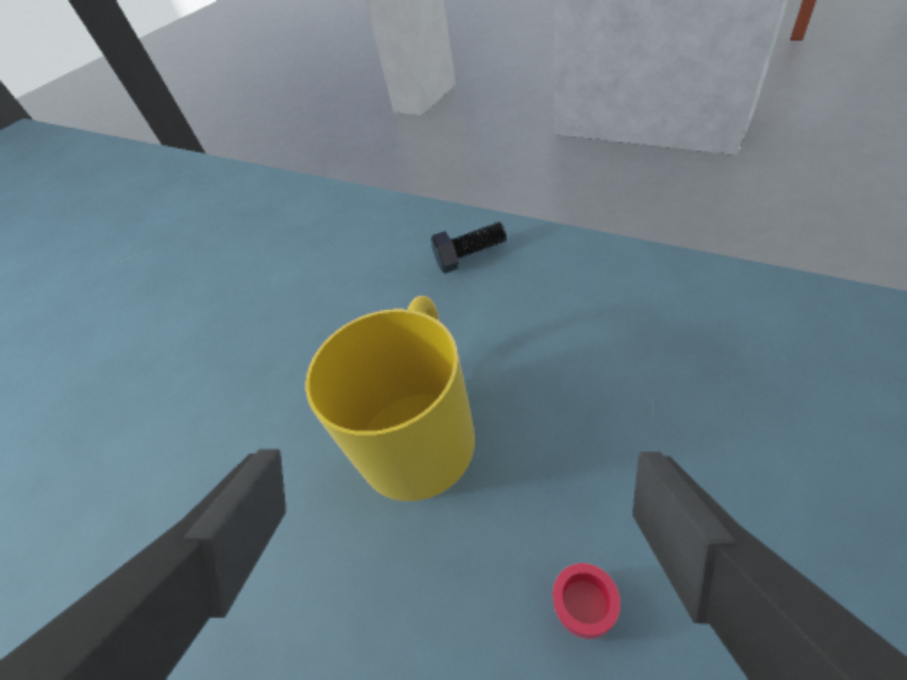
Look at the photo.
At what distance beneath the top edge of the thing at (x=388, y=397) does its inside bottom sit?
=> approx. 8.5cm
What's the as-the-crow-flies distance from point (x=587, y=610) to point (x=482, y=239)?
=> approx. 29.3cm
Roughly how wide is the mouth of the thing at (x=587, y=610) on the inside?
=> approx. 2.3cm
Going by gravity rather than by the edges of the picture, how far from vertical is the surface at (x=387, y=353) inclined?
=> approx. 1 degree
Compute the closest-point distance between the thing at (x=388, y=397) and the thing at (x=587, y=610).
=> approx. 8.2cm
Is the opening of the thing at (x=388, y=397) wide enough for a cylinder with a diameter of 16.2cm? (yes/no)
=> no
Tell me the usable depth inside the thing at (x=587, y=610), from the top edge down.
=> approx. 1.4cm
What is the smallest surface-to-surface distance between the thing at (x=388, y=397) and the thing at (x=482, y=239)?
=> approx. 8.7cm
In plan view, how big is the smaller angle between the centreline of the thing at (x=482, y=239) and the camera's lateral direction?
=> approx. 20 degrees
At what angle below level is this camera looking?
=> approx. 49 degrees
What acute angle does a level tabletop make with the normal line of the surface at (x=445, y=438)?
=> approx. 1 degree
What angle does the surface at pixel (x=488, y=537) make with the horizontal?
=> approx. 0 degrees
